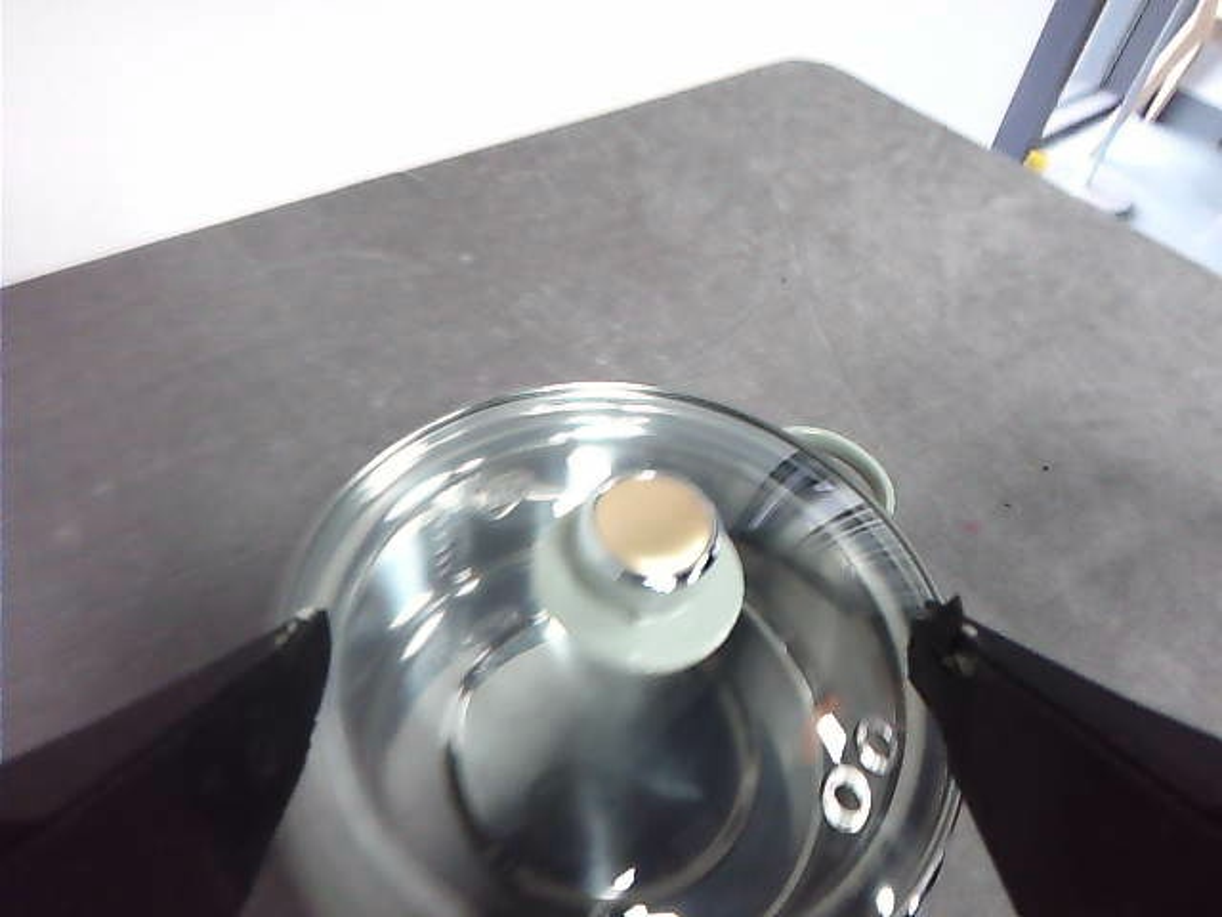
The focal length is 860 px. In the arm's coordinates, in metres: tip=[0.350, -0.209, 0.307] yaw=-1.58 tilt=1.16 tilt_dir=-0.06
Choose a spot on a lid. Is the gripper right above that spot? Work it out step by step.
Lid: pixel (558, 725)
Going straight down, the gripper lands: below the picture
Gap right in the picture ~ -0.004 m
Gap up in the picture ~ 0.117 m
Picture right, in the arm's axes = (cos(yaw), sin(yaw)) = (cos(-1.58), sin(-1.58)) = (-0.009, -1.000)
Picture up, in the arm's axes = (-sin(yaw), cos(yaw)) = (1.000, -0.009)
Move = gap right * picture right + gap up * picture up = -0.004 * (-0.009, -1.000) + 0.117 * (1.000, -0.009) = (0.117, 0.003) m
New position = tip + move = (0.350, -0.209) + (0.117, 0.003) = (0.467, -0.206) m
Length of the move = sqrt(0.117**2 + 0.003**2) = 0.117 m
Lined up (within 0.02 m)? 0.117 >= 0.02, so no
